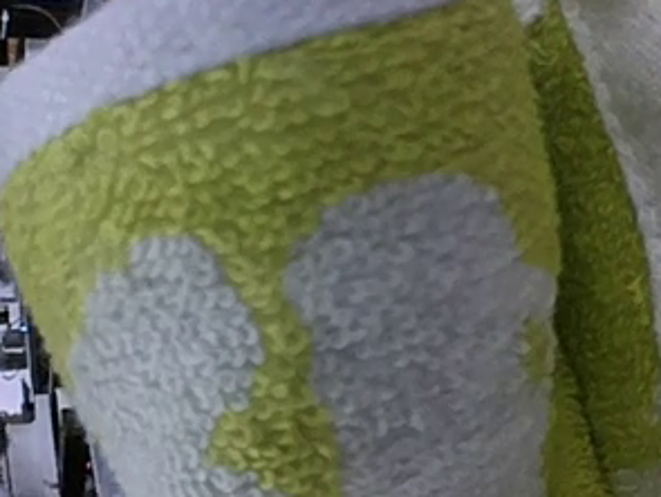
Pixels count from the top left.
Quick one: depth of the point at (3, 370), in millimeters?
3251 mm
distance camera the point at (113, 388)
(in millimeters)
56 mm
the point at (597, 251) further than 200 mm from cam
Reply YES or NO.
NO
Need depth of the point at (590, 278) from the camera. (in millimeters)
68 mm
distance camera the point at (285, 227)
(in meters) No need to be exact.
0.05 m
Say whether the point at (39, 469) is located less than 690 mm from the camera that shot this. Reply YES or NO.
NO
